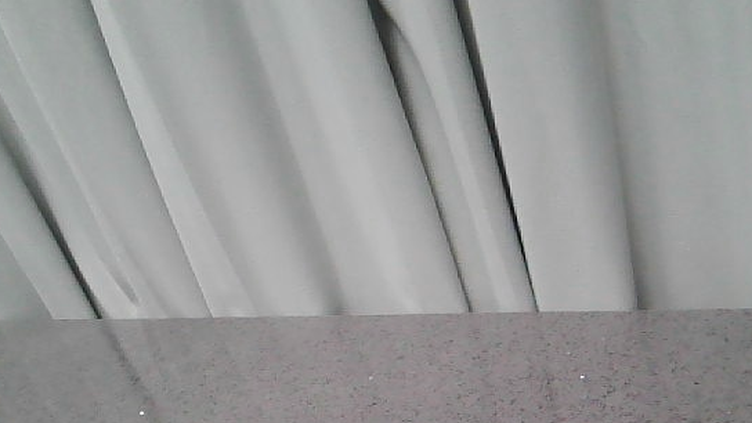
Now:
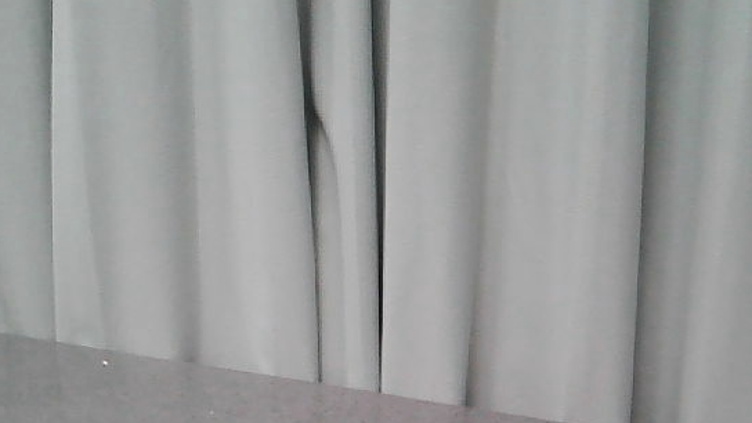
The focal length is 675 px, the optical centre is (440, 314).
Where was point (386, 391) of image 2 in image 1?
[543, 308]
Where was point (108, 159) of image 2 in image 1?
[192, 130]
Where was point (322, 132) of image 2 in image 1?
[397, 30]
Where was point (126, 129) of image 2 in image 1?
[197, 92]
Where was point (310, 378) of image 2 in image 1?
[459, 308]
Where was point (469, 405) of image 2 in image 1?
[643, 307]
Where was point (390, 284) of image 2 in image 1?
[519, 192]
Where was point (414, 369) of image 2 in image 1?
[569, 280]
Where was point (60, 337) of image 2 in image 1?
[215, 314]
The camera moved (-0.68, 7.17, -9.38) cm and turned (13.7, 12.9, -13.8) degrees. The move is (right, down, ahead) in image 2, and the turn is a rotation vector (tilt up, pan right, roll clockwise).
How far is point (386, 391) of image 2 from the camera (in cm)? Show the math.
In image 1: (543, 308)
Lens distortion: small
Corrected for the turn = (543, 308) rotated by (-13.7, -12.9, 13.8) degrees = (370, 478)
Shift in y = 478 - 391 = 87 px
Pixels from centre = 478 - 314 = 164 px
Depth = (focal length * move down - pixels from centre * move ahead) / shift = (675 * 7.17 - 164 * (-9.38)) / 87 = (4839.75 - (-1538.32)) / 87 = 6378.07 / 87 = 73.3 cm
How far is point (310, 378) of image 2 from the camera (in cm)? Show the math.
In image 1: (459, 308)
Lens distortion: small
Corrected for the turn = (459, 308) rotated by (-13.7, -12.9, 13.8) degrees = (285, 459)
Shift in y = 459 - 378 = 81 px
Pixels from centre = 459 - 314 = 145 px
Depth = (focal length * move down - pixels from centre * move ahead) / shift = (675 * 7.17 - 145 * (-9.38)) / 81 = (4839.75 - (-1360.1)) / 81 = 6199.85 / 81 = 76.5 cm
